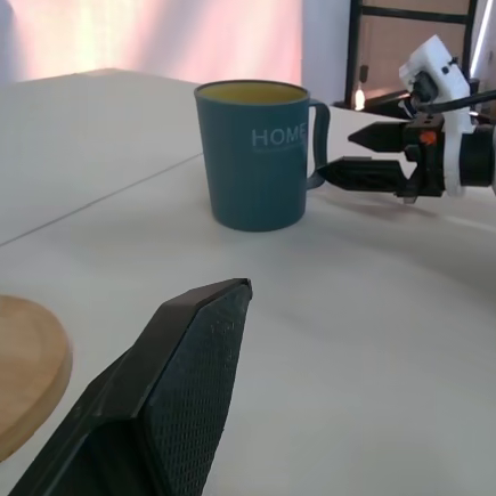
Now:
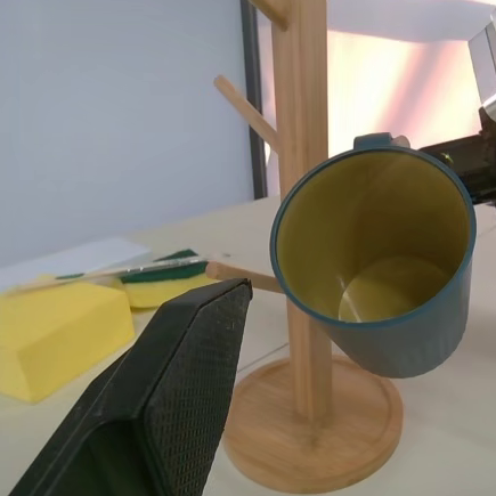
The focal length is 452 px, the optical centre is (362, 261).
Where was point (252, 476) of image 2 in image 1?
out of view
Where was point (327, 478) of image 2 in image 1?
out of view
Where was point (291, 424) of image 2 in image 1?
out of view
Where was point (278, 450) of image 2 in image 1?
out of view
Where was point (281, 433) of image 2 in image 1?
out of view
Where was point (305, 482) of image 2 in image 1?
out of view
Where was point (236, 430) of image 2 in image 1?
out of view
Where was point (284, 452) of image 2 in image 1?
out of view
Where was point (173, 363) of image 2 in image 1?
on the gripper
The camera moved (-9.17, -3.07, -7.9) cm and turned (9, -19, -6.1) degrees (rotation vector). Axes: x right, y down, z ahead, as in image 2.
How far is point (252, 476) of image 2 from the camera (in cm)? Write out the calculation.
Match in image 1: out of view, so can't triangulate
Depth by eye ≈ 27.7 cm
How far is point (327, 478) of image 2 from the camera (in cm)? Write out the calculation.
Match in image 1: out of view, so can't triangulate
Depth by eye ≈ 26.9 cm
